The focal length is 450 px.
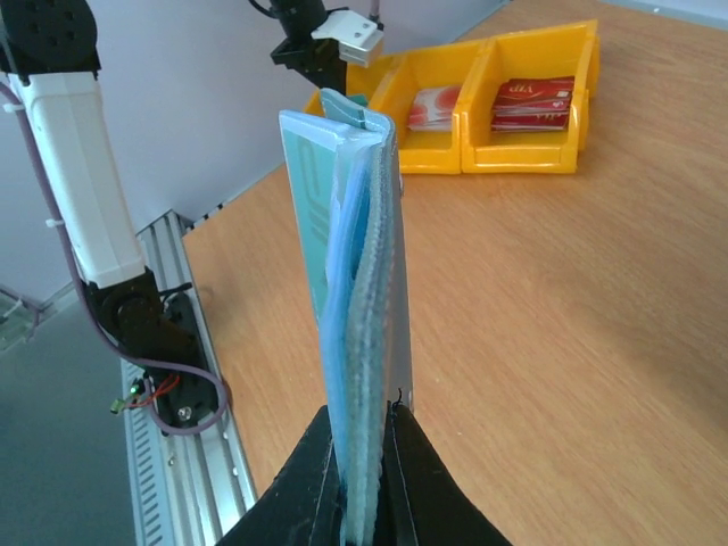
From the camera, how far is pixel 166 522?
0.432 m

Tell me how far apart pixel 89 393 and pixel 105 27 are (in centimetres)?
47.7

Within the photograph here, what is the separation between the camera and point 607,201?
0.438 meters

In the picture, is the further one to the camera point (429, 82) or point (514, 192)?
point (429, 82)

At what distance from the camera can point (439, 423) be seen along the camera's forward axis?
38.4 centimetres

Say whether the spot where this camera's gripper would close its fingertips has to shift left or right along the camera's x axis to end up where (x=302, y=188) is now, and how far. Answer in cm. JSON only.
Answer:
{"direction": "left", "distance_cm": 2.1}

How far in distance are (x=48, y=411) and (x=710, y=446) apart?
0.725m

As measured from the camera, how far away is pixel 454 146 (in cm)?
49.9

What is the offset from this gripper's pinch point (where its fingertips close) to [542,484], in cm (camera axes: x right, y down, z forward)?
(13.3, 12.5, 23.3)

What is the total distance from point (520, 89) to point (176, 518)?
60.1 cm

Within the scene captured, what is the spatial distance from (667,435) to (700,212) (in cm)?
20.5

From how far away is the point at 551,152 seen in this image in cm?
45.0

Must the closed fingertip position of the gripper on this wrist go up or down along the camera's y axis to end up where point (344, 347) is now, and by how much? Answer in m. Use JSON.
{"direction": "up", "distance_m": 0.021}

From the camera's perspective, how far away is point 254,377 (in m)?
0.494

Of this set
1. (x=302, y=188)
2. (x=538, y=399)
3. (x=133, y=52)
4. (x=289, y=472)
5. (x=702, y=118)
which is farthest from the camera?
(x=133, y=52)

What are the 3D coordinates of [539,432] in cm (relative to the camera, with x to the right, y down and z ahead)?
(14.0, 12.8, 34.8)

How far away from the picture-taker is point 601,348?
364mm

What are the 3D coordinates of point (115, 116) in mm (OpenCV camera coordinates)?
(-354, -221, 641)

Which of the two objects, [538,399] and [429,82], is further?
[429,82]

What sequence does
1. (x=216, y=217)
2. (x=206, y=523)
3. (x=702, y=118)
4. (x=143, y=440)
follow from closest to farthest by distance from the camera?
(x=206, y=523) < (x=702, y=118) < (x=143, y=440) < (x=216, y=217)

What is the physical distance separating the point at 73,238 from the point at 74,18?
0.186 meters

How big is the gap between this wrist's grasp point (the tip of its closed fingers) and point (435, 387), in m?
0.324

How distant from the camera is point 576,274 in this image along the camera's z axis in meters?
0.409

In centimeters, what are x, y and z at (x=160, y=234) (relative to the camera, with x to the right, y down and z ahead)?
(-33.0, -5.8, 73.8)

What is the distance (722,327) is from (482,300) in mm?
185

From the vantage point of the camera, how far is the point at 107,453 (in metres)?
0.512

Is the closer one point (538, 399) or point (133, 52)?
point (538, 399)
